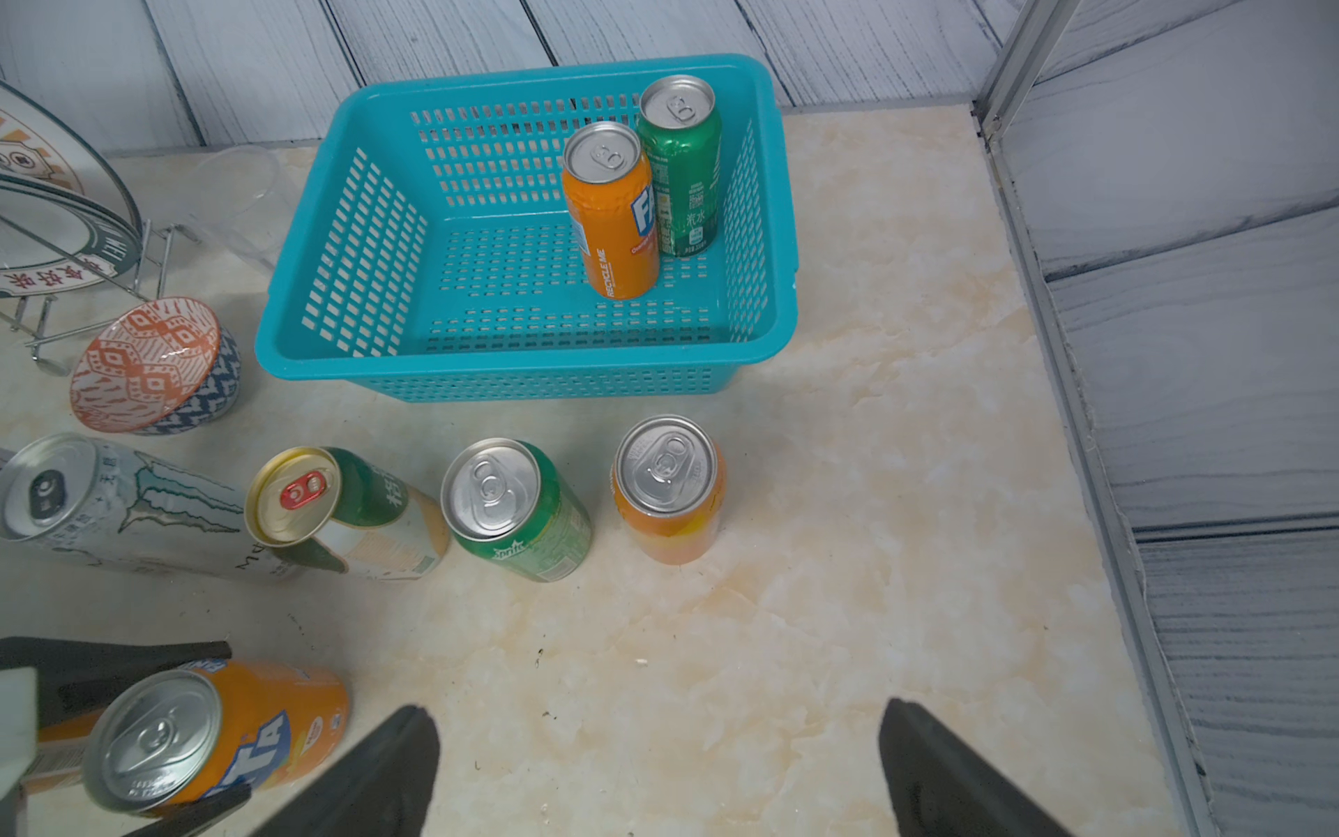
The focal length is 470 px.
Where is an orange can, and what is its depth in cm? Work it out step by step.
Pixel: (607, 169)
Edge pixels: (571, 215), (654, 205)
Span in pixels = √((654 - 571)² + (215 - 205)²) = 84 px
True span ≈ 6.1 cm
Depth = focal length × true span / span in pixels = 470 × 6.1 / 84 = 34.1 cm
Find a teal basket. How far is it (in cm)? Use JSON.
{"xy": [434, 298], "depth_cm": 43.2}
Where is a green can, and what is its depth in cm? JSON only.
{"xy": [681, 120], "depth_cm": 32.8}
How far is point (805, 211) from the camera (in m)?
0.442
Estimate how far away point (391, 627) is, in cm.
33.7
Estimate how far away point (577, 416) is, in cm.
38.2
